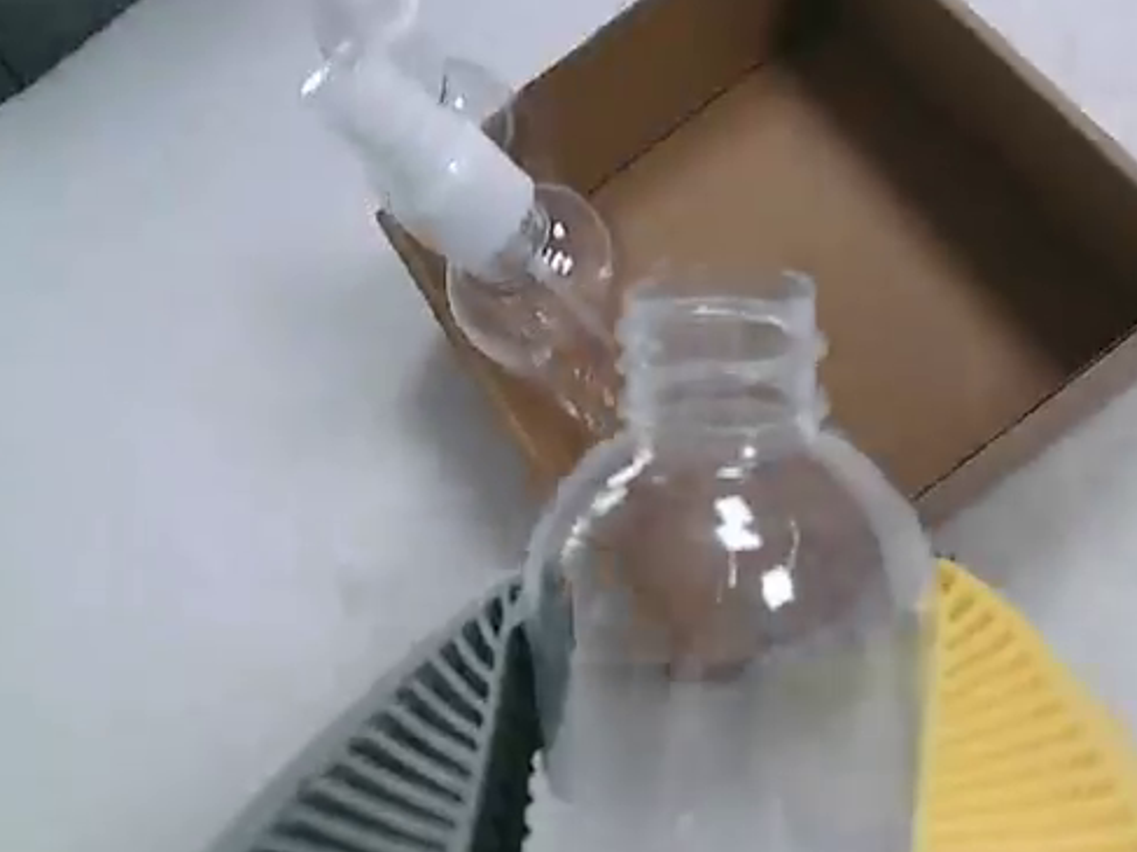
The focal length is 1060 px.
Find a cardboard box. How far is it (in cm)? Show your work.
Position in the image: (855, 262)
Edges: (643, 0), (1090, 411)
Size in the image = √((1090 - 643)² + (411 - 0)²) = 607 px
Real size ≈ 14.9 cm
Distance from the camera = focal length · real size / size in the image = 1060 · 14.9 / 607 = 26.0 cm
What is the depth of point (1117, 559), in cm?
25.3
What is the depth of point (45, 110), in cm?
35.5
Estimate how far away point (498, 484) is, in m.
0.29
